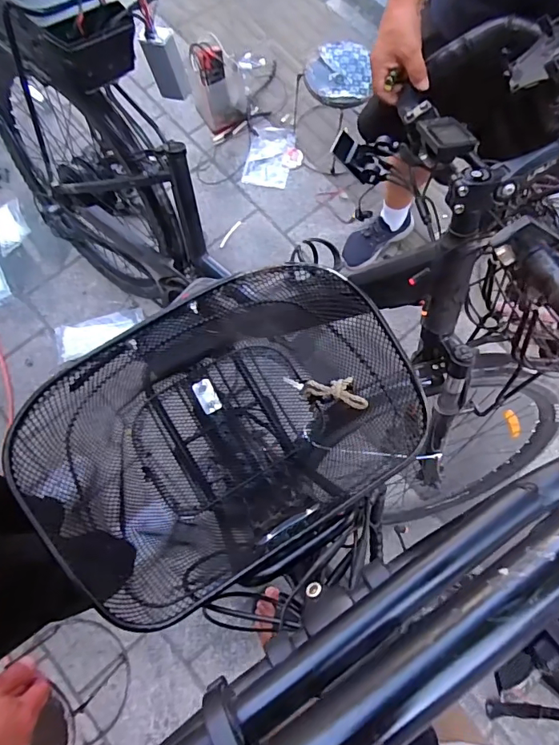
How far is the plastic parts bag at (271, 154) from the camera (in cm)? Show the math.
Endpoints: (271, 126), (271, 188)
Actual size ≈ 21.2 cm
Size in the image = 188 - 126 = 62 px
Focal length ≈ 470 px
Depth = focal length × actual size / size in the image = 470 × 21.2 / 62 = 160.7 cm
